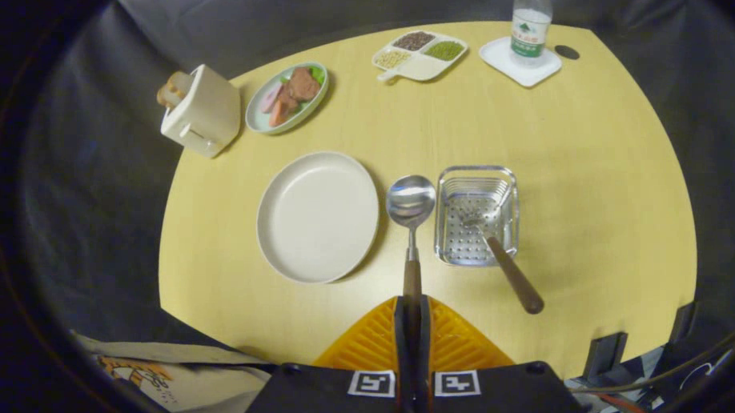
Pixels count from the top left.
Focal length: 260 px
Could you estimate how far the round white plate at (318, 216) is from the camera? -> The estimated depth of the round white plate at (318, 216) from the camera is 38.3cm.
Depth comparison between the spot at (427, 70) and the yellow desk at (602, 168): which is farther? -> Seen from the camera, of the spot at (427, 70) and the yellow desk at (602, 168) the further one is the spot at (427, 70).
Find the distance between the spot at (427, 70) and the yellow desk at (602, 168). -> The spot at (427, 70) and the yellow desk at (602, 168) sit about 34.2cm from each other.
